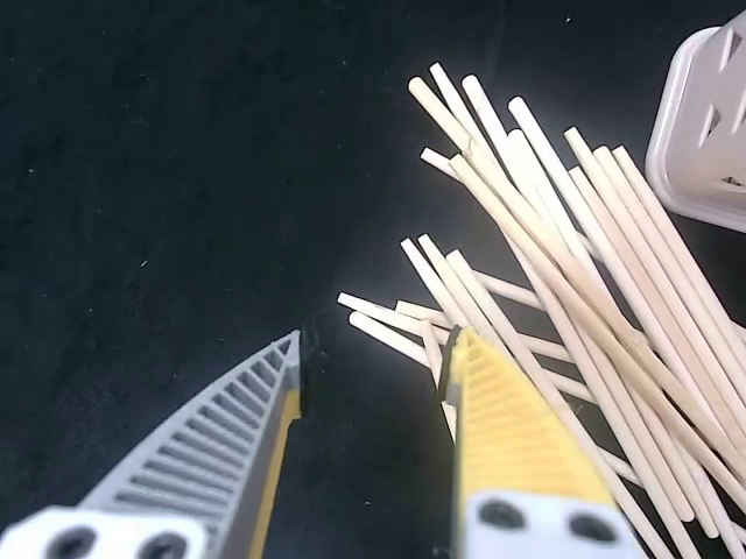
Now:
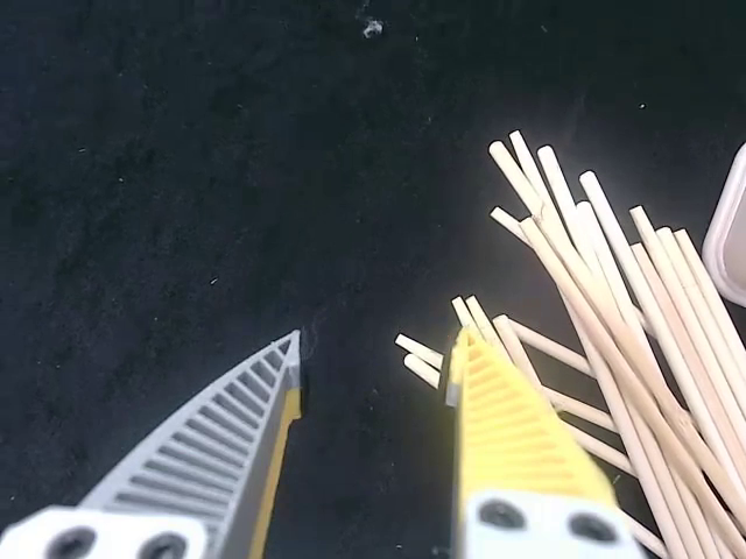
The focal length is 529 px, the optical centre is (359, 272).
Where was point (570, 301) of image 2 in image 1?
[510, 235]
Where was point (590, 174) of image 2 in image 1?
[518, 100]
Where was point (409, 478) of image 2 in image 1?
[370, 434]
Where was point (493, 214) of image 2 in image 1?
[423, 156]
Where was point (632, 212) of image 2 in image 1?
[566, 135]
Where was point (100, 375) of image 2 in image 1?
[43, 374]
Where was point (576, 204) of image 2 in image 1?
[507, 133]
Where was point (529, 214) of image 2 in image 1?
[458, 151]
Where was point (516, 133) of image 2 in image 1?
[437, 65]
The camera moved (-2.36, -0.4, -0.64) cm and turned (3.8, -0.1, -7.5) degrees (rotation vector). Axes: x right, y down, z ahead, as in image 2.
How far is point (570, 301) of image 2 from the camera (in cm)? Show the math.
In image 1: (510, 235)
Lens distortion: small
Corrected for the turn = (510, 235) rotated by (-3.8, 0.1, 7.5) degrees = (512, 290)
Shift in x = 512 − 570 = -58 px
Pixels from centre = 512 − 359 = 153 px
Depth = (focal length × move right − pixels from centre × move ahead) ÷ shift = (529 × (-2.36) − 153 × (-0.64)) ÷ (-58) = (-1248.44 − (-97.92)) ÷ (-58) = -1150.52 ÷ (-58) = 19.8 cm
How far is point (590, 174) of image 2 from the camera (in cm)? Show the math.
In image 1: (518, 100)
Lens distortion: small
Corrected for the turn = (518, 100) rotated by (-3.8, 0.1, 7.5) degrees = (535, 160)
Shift in x = 535 − 590 = -55 px
Pixels from centre = 535 − 359 = 176 px
Depth = (focal length × move right − pixels from centre × move ahead) ÷ shift = (529 × (-2.36) − 176 × (-0.64)) ÷ (-55) = (-1248.44 − (-112.64)) ÷ (-55) = -1135.8 ÷ (-55) = 20.7 cm
